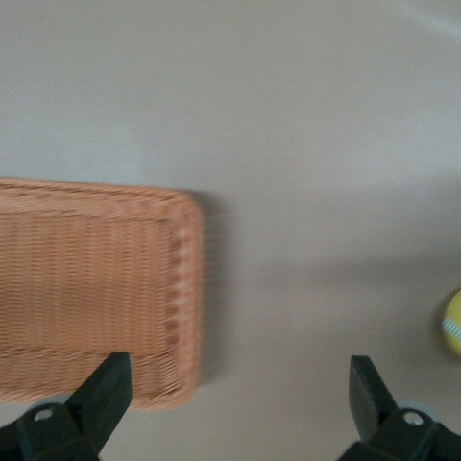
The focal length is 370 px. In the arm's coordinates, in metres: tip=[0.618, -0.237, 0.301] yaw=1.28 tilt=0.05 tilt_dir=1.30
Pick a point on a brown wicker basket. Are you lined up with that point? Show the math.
Brown wicker basket: pixel (74, 274)
Spot straight below the gripper: (244, 264)
Error right in the picture: about -0.206 m
Error up in the picture: about -0.005 m
Picture right, in the arm's axes = (cos(yaw), sin(yaw)) = (cos(1.28), sin(1.28)) = (0.287, 0.958)
Picture up, in the arm's axes = (-sin(yaw), cos(yaw)) = (-0.958, 0.287)
Move = error right * picture right + error up * picture up = -0.206 * (0.287, 0.958) + (-0.005) * (-0.958, 0.287) = (-0.054, -0.199) m
Target = tip + move = (0.618, -0.237) + (-0.054, -0.199) = (0.564, -0.436) m
Length of the move = sqrt((-0.054)^2 + (-0.199)^2) = 0.206 m
Lined up (within 0.02 m)? 0.206 >= 0.02, so no
